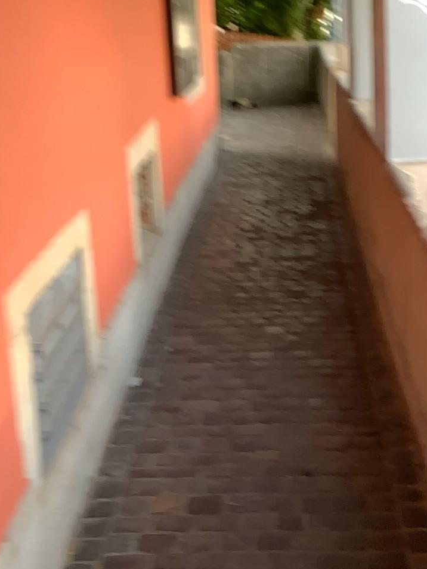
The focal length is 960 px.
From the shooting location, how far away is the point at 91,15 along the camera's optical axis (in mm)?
3238

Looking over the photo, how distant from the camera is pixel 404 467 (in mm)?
2843

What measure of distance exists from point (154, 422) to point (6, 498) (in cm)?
115

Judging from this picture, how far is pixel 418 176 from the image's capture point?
2.94m

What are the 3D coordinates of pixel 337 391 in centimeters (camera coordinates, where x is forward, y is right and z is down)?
(340, 44, 38)

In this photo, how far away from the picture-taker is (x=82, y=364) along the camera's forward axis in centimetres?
309

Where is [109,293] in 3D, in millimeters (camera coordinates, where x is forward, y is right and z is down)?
(3530, -380, 31)

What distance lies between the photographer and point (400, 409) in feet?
10.2

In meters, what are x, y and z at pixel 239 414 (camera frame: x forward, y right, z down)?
(3.27, 0.09, 0.44)

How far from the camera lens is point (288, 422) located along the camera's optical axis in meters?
3.18

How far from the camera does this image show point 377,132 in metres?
3.75

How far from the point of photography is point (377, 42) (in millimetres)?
3724

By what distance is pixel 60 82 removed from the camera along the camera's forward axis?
2.77 m
